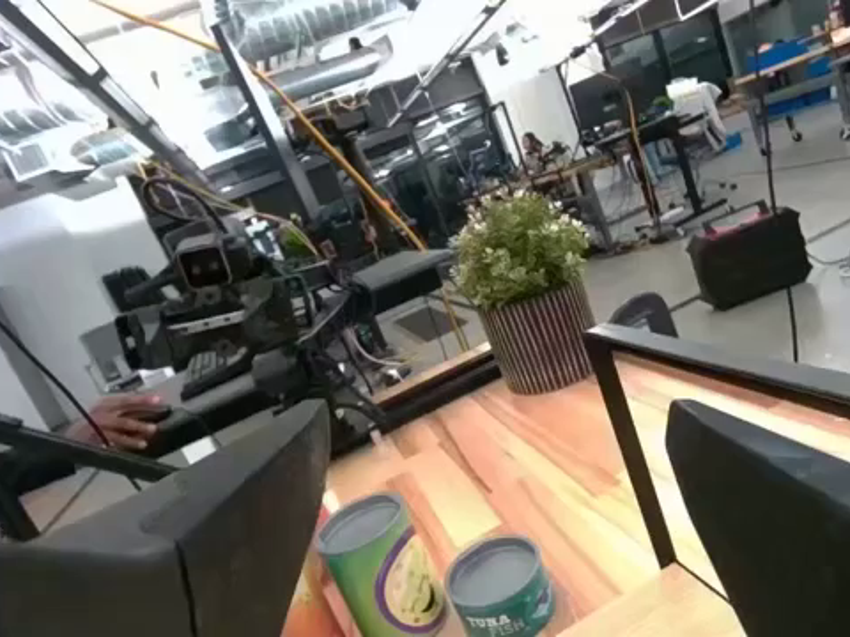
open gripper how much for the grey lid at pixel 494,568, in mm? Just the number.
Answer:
63
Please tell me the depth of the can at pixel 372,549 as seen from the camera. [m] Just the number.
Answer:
0.355
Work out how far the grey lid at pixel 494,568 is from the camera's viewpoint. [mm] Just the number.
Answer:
372
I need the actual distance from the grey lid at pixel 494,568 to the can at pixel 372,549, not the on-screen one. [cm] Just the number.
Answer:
8.1
